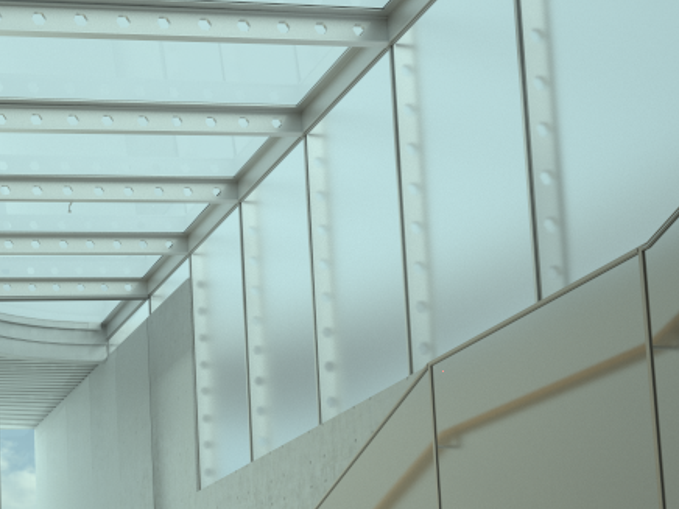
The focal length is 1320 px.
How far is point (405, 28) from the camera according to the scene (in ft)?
33.8

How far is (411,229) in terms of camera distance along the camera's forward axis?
992 centimetres

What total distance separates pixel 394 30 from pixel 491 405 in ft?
17.8

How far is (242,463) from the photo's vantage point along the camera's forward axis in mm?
12919

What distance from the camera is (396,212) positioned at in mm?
10191

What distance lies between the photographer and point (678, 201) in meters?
7.17

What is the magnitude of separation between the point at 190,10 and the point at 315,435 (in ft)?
11.6

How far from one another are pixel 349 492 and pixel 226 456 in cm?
683

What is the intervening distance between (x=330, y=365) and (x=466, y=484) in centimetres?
550

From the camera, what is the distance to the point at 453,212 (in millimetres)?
9365

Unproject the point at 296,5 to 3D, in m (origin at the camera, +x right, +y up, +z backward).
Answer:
(-0.34, 1.74, -10.18)

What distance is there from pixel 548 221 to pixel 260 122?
165 inches

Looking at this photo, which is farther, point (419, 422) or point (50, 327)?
point (50, 327)

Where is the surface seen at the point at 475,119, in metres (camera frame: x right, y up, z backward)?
(0.86, 0.83, -9.21)

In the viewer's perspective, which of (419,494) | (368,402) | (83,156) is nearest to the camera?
(419,494)

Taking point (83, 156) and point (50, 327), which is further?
point (50, 327)

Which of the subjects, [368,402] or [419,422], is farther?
[368,402]

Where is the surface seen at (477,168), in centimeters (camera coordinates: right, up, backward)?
(87, 52, -912)

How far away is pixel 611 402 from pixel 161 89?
281 inches

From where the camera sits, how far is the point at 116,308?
16246mm

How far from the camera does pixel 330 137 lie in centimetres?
1146

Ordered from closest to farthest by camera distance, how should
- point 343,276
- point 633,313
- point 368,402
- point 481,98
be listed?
point 633,313
point 481,98
point 368,402
point 343,276

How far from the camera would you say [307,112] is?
11.9 metres
